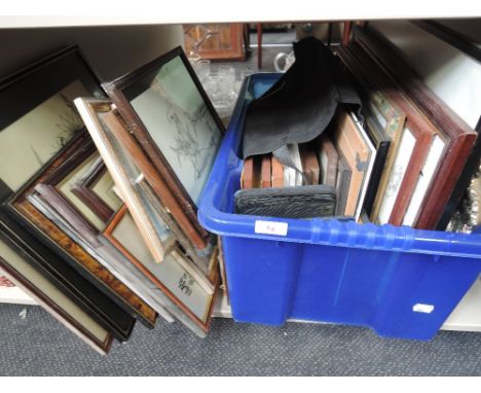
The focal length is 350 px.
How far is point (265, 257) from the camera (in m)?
0.584
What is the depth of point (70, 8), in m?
0.411
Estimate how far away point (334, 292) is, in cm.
65.7
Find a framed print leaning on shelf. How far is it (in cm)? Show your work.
Location: (173, 128)
Edges: (150, 64), (204, 245)
Size in pixels = sqrt((204 - 150)**2 + (245 - 64)**2) = 189 px
Physical size ~ 36.9 cm
Distance from the camera = focal length * physical size / size in pixels = 350 * 36.9 / 189 = 68.3 cm
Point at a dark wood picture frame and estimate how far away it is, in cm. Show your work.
Location: (147, 141)
Edges: (141, 67), (198, 248)
Size in pixels = sqrt((198 - 141)**2 + (248 - 67)**2) = 190 px
Physical size ~ 31.0 cm
Distance from the camera = focal length * physical size / size in pixels = 350 * 31.0 / 190 = 57.1 cm
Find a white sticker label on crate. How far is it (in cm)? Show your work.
Location: (270, 227)
Edges: (255, 227), (287, 228)
Size in pixels = sqrt((287 - 255)**2 + (228 - 227)**2) = 32 px
Physical size ~ 4.5 cm
Distance from the camera = focal length * physical size / size in pixels = 350 * 4.5 / 32 = 49.2 cm
